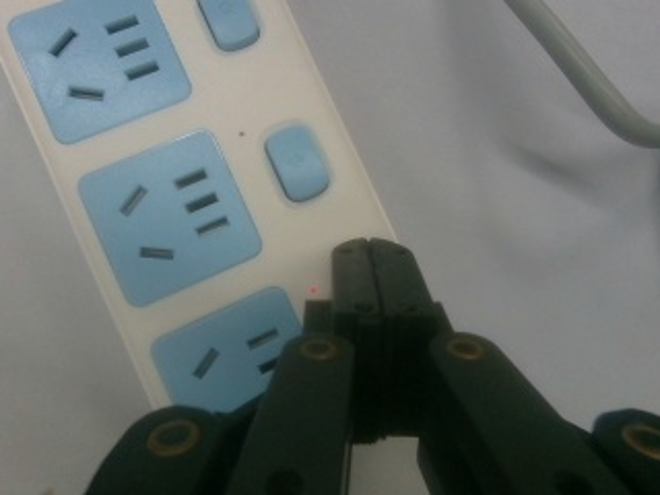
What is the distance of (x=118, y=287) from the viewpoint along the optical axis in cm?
10.4

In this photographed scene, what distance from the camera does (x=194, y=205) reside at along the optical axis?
10.7 cm

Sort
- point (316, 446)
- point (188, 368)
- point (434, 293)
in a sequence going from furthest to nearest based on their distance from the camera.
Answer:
point (434, 293), point (188, 368), point (316, 446)

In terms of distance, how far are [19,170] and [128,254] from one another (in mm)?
57

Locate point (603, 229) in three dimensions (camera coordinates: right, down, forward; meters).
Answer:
(0.092, -0.006, 0.151)

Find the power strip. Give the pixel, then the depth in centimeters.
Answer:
[170,194], 10.6 centimeters

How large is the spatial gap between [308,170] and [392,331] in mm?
50

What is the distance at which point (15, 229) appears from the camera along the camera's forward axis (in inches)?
5.09

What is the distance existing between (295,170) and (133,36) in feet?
0.170

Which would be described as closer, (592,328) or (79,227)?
(79,227)

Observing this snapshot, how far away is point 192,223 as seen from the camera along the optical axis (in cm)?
10.7

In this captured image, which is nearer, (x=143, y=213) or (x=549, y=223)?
(x=143, y=213)

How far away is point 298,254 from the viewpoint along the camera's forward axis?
109 mm

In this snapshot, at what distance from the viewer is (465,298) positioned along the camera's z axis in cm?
14.4

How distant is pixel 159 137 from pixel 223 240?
2.9 centimetres

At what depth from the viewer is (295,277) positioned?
0.108m

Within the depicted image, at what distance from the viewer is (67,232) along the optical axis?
0.429 feet

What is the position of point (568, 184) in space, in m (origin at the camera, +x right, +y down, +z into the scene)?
(0.080, -0.021, 0.151)
